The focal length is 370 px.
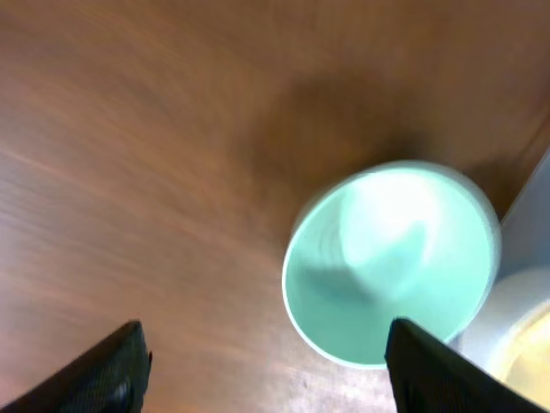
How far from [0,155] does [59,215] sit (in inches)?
1.60

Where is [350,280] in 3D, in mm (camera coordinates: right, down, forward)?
(47, 47, 236)

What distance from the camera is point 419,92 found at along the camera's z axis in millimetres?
209

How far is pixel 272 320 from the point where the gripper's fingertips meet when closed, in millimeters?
151

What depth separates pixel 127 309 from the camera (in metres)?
0.22

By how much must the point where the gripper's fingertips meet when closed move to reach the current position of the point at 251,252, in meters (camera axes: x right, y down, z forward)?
(-0.012, -0.006, 0.129)

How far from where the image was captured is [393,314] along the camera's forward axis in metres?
0.23

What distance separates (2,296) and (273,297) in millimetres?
158

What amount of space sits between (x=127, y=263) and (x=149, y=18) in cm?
13.2

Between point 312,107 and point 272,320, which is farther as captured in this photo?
point 272,320

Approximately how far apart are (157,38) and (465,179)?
19.4 centimetres

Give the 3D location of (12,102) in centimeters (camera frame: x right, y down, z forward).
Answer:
(-13.1, -5.2, 18.2)

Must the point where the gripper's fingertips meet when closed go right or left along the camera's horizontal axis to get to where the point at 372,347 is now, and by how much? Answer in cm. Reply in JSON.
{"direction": "right", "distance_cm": 5.8}

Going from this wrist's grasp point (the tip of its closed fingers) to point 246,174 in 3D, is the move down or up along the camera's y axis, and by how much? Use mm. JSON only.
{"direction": "up", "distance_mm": 52}

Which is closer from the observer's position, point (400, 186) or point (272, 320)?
point (400, 186)

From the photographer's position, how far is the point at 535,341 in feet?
0.68

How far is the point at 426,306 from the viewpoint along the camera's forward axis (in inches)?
8.85

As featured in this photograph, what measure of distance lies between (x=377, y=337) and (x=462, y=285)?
0.188ft

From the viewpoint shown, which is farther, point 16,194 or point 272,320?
point 272,320

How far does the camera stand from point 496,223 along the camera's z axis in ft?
0.79

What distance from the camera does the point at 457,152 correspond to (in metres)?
0.22

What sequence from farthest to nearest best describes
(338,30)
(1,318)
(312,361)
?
(312,361), (1,318), (338,30)

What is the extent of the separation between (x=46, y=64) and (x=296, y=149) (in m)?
0.13

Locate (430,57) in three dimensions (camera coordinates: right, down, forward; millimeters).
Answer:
(85, -82, 204)

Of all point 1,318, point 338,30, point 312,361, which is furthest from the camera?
point 312,361

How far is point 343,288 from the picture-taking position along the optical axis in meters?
0.23

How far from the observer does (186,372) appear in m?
0.24
